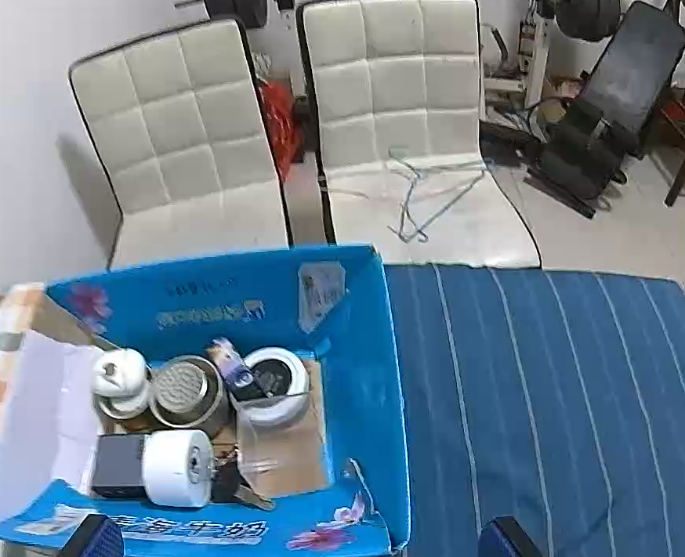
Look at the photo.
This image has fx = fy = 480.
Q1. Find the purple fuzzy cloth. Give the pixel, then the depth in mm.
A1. This photo doesn't show any purple fuzzy cloth.

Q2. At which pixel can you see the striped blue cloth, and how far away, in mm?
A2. (538, 404), 448 millimeters

